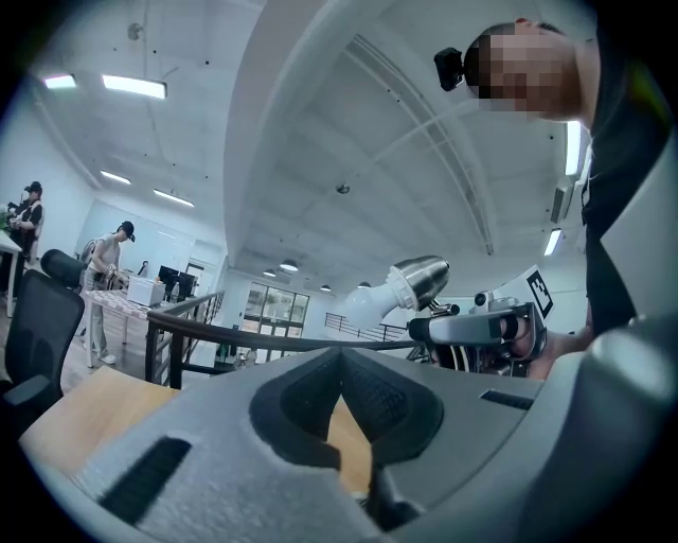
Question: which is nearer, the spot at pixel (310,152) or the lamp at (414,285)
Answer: the lamp at (414,285)

